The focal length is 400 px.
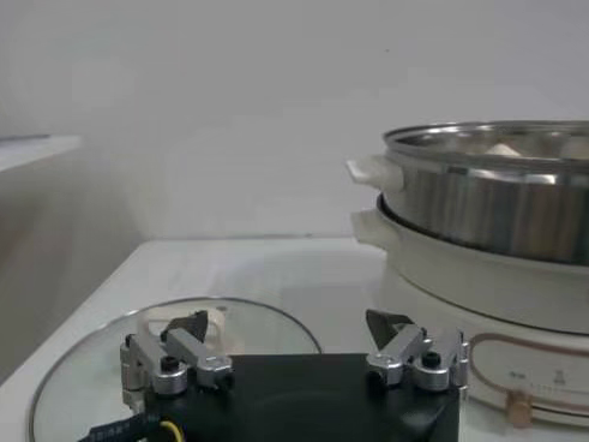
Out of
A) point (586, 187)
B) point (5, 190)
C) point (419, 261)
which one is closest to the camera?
point (586, 187)

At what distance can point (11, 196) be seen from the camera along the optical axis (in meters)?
0.74

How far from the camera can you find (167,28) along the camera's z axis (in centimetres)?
64.2

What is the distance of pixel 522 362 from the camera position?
31.6 centimetres

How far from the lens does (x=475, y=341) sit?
332 millimetres

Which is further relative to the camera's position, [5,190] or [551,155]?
[5,190]

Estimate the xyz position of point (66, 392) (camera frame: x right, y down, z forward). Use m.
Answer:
(-0.226, 0.169, 0.371)

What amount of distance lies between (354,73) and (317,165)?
164 millimetres

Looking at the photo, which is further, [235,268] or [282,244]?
[282,244]

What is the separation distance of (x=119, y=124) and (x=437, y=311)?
61.4 centimetres

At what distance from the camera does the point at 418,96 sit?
0.68 m

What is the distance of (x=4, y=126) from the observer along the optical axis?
697mm

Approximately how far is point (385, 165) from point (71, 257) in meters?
0.69

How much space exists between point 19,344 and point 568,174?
1.05 meters

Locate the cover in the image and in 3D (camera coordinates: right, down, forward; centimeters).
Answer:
(82, 382), at (-21.7, 16.5, 38.4)

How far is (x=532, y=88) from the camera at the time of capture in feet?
2.21

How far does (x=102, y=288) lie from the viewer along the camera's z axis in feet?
1.89

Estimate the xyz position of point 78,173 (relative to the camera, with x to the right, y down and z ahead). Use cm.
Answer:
(-41.3, -9.1, 72.5)
